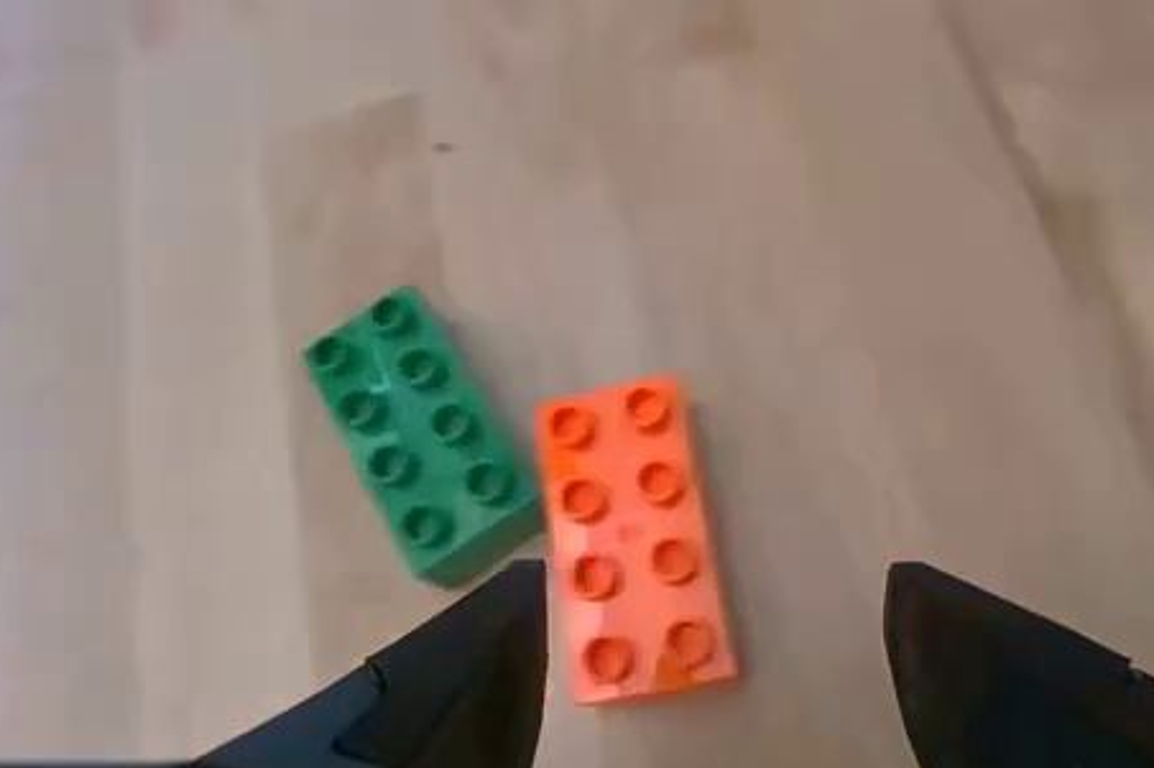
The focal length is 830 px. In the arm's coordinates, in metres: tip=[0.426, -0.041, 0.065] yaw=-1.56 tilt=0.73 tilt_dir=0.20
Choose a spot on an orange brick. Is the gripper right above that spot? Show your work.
Orange brick: pixel (631, 552)
Spot straight below the gripper: (741, 663)
Error right in the picture ≈ -0.021 m
Error up in the picture ≈ 0.021 m
Picture right, in the arm's axes = (cos(yaw), sin(yaw)) = (cos(-1.56), sin(-1.56)) = (0.011, -1.000)
Picture up, in the arm's axes = (-sin(yaw), cos(yaw)) = (1.000, 0.011)
Move = error right · picture right + error up · picture up = -0.021 · (0.011, -1.000) + 0.021 · (1.000, 0.011) = (0.021, 0.021) m
Goal = tip + move = (0.426, -0.041) + (0.021, 0.021) = (0.447, -0.020) m
Length of the move = √(0.021² + 0.021²) = 0.030 m
Lined up (within 0.02 m)? 0.030 ≥ 0.02, so no
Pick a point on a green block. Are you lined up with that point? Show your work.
Green block: pixel (445, 473)
Spot straight below the gripper: (741, 663)
Error right in the picture ≈ -0.061 m
Error up in the picture ≈ 0.041 m
Picture right, in the arm's axes = (cos(yaw), sin(yaw)) = (cos(-1.56), sin(-1.56)) = (0.011, -1.000)
Picture up, in the arm's axes = (-sin(yaw), cos(yaw)) = (1.000, 0.011)
Move = error right · picture right + error up · picture up = -0.061 · (0.011, -1.000) + 0.041 · (1.000, 0.011) = (0.040, 0.061) m
Goal = tip + move = (0.426, -0.041) + (0.040, 0.061) = (0.466, 0.020) m
Length of the move = √(0.040² + 0.061²) = 0.073 m
Lined up (within 0.02 m)? 0.073 ≥ 0.02, so no
